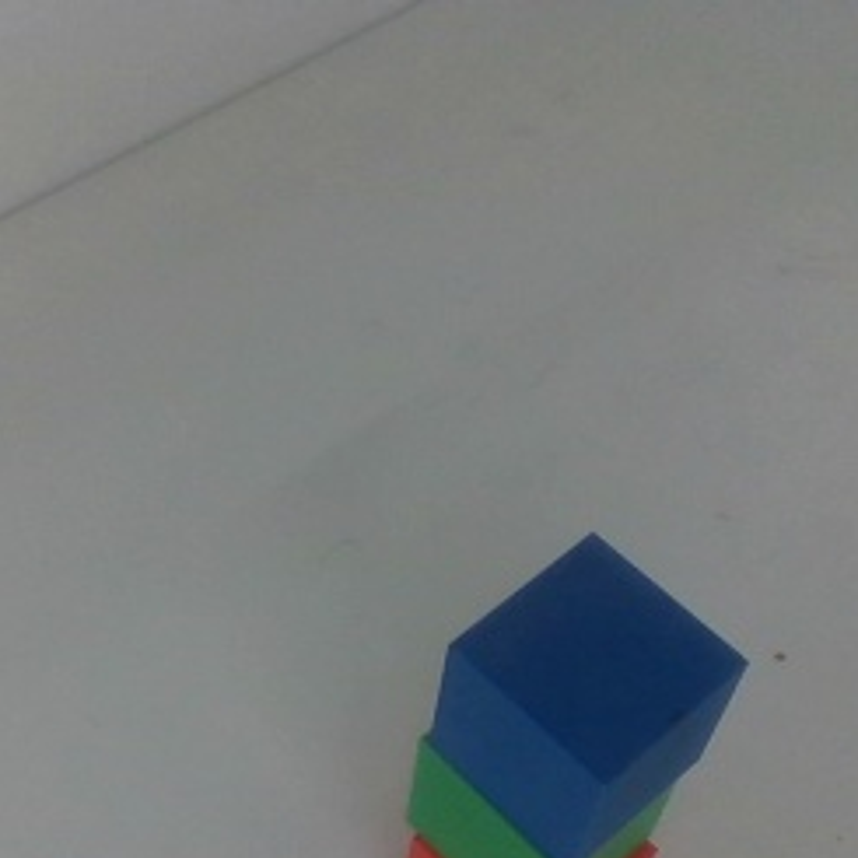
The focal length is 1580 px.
the blue cube - width ... 68 millimeters
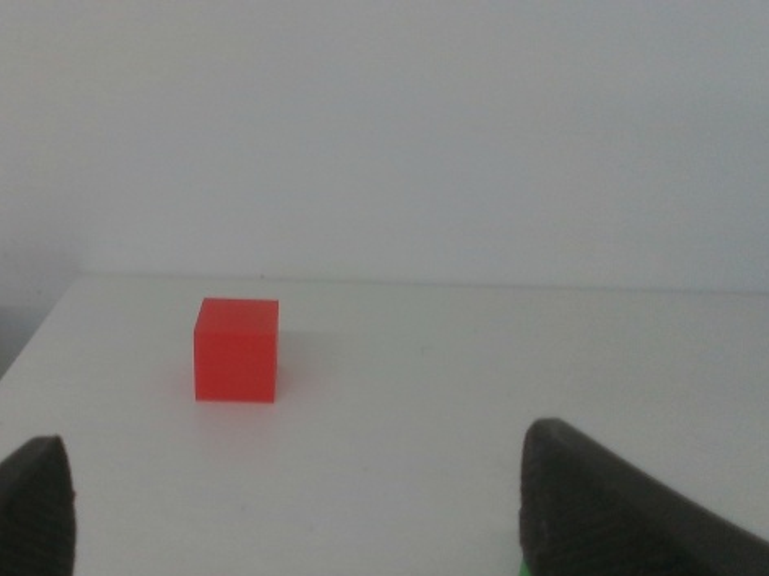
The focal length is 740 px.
the red cube - width ... 50 millimeters
